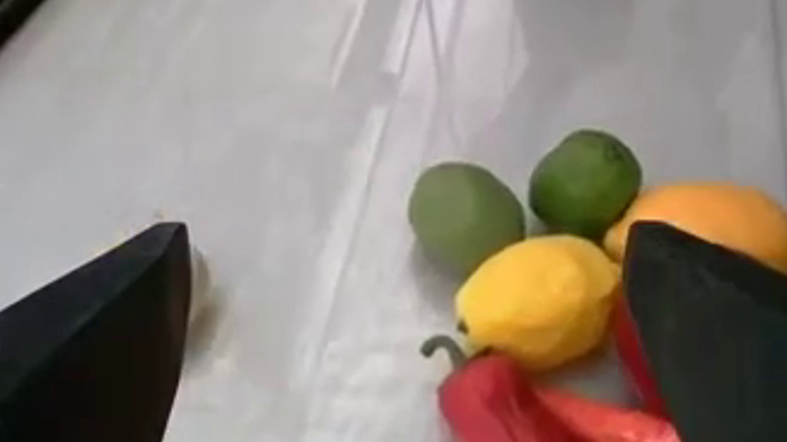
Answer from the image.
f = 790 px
Prompt: Looking at this image, if the gripper moves 30 cm forward, will the fingertips stop short of the yellow lemon near 534,298? True or false?
Response: false

Prompt: If the yellow lemon near 534,298 stays put, must the gripper move to the right to align with it? True or false?
Response: true

Prompt: For the gripper to reach the yellow lemon near 534,298, is the correct image-space direction down or up?
Response: down

